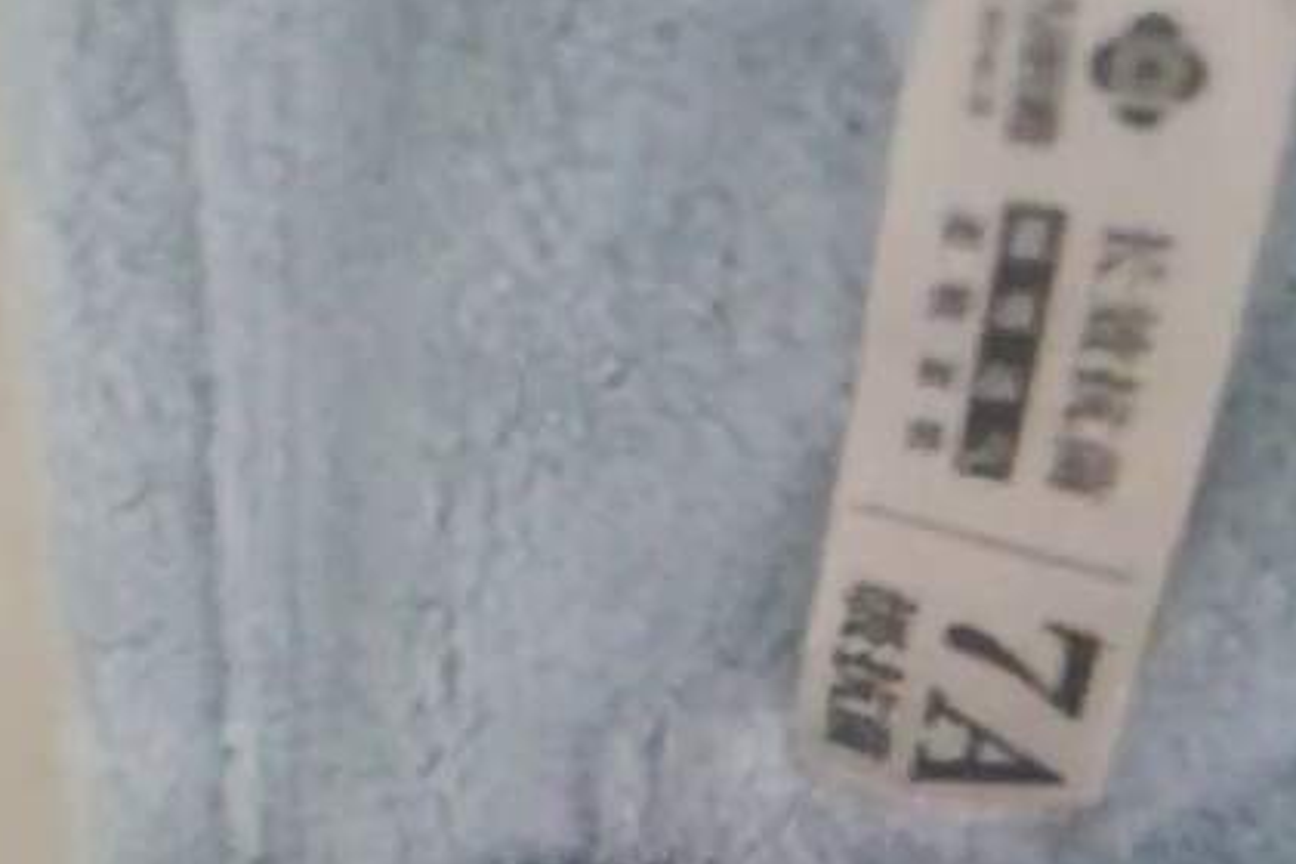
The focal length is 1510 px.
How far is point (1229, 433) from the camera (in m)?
0.090
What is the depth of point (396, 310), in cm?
10.9
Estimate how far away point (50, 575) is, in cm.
13.4
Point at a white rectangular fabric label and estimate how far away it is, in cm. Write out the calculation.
Location: (1056, 393)
Opposite edges: (861, 350), (1213, 416)
Span in pixels = sqrt((1213 - 861)^2 + (416 - 350)^2) = 358 px
Physical span: about 2.0 cm
Depth = focal length * physical span / span in pixels = 1510 * 2.0 / 358 = 8.4 cm
